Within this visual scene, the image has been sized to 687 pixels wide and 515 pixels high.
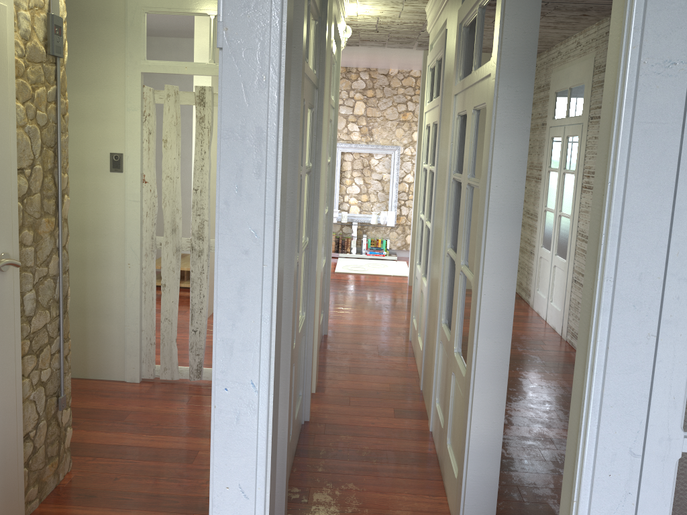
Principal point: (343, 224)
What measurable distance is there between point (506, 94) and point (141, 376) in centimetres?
330

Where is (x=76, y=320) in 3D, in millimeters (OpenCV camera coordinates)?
(-1909, 690, 4242)

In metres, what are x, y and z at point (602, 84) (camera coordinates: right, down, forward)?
(2.27, -1.23, 5.21)

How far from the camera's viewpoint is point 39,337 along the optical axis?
2739 millimetres

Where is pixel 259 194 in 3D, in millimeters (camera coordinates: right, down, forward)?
(-170, -62, 1212)

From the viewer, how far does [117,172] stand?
4.09 metres

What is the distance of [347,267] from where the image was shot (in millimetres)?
8680

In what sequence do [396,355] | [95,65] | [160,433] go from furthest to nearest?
[396,355] → [95,65] → [160,433]

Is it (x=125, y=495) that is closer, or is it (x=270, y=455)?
(x=270, y=455)

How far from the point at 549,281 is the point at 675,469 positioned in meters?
5.27

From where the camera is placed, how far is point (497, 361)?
247 cm

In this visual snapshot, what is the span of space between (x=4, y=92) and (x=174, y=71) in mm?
1736

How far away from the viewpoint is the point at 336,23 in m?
4.48

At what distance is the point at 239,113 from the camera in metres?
1.19

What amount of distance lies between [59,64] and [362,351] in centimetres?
338

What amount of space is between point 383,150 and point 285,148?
8.32m

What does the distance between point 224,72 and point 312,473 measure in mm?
2609

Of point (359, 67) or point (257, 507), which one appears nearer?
point (257, 507)

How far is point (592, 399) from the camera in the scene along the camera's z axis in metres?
1.25

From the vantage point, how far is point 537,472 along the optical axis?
333cm

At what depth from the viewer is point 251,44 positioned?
3.85 feet

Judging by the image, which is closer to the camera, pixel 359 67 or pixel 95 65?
pixel 95 65

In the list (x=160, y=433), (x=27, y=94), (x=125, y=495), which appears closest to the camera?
(x=27, y=94)
